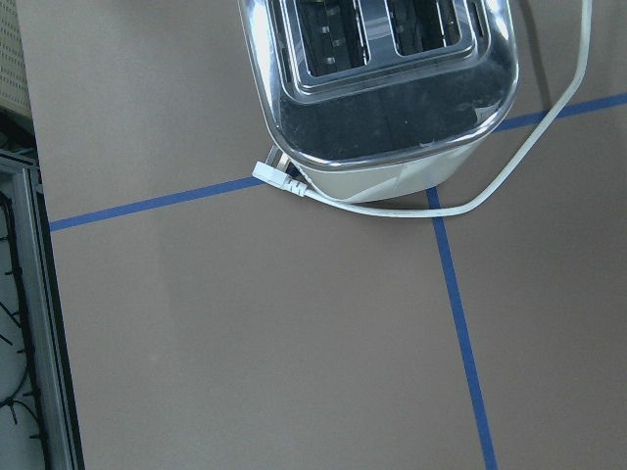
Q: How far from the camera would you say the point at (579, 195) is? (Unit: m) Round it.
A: I'd say 0.41 m.
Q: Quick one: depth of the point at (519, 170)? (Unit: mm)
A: The point at (519, 170) sits about 420 mm away.
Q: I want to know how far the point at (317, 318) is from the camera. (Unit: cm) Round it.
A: It's roughly 44 cm from the lens.
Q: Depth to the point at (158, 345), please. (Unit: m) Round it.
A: 0.46 m, roughly.
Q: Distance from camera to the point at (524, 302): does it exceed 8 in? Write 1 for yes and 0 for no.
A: 1
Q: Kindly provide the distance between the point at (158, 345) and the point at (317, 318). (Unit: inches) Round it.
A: The distance is about 6 in.
